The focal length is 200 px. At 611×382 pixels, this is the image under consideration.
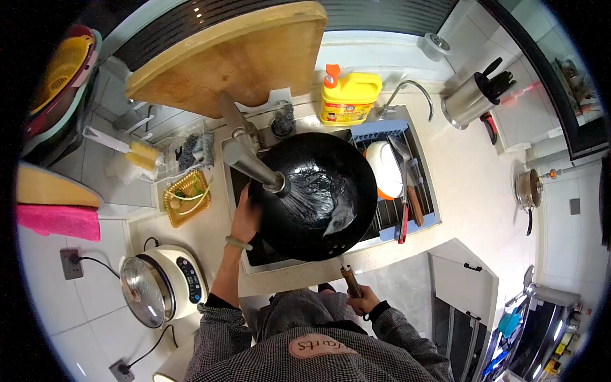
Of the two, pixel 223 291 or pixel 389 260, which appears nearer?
pixel 223 291

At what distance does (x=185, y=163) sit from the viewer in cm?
50.4

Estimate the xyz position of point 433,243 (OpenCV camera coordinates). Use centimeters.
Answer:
(40.7, 14.5, 58.1)

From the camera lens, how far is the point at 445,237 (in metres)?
0.579

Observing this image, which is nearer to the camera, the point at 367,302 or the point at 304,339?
the point at 304,339

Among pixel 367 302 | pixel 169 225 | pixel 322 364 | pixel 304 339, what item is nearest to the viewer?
pixel 322 364

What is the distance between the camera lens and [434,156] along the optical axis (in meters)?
0.599

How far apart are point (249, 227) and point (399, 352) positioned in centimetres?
41.7

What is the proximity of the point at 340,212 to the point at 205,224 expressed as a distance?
0.419m

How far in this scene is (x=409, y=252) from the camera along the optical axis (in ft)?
1.910

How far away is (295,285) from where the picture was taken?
0.555m

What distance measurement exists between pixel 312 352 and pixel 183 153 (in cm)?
62.9

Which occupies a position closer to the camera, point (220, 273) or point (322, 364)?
point (322, 364)

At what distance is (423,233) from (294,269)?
1.417 feet

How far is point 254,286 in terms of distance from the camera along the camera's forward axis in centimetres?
54.9

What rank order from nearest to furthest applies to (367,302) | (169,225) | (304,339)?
(304,339) < (367,302) < (169,225)

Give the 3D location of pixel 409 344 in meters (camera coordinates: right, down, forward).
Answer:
(0.225, 0.345, 0.336)

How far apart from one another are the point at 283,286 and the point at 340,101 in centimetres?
54.8

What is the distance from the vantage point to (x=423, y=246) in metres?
0.582

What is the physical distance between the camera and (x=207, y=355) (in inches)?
7.87

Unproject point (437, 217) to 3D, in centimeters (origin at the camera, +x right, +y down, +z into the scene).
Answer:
(41.8, 5.6, 58.1)

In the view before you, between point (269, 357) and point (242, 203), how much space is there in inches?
12.72

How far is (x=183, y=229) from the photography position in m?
0.537
